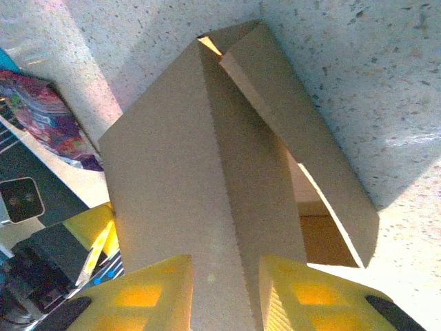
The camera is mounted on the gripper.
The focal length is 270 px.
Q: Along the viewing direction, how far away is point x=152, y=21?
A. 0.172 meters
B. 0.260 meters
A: A
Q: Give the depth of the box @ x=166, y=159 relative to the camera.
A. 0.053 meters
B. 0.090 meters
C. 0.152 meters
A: C
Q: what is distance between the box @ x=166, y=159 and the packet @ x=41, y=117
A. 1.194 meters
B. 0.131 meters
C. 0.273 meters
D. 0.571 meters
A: C
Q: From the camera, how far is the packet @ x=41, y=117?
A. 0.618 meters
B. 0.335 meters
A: B
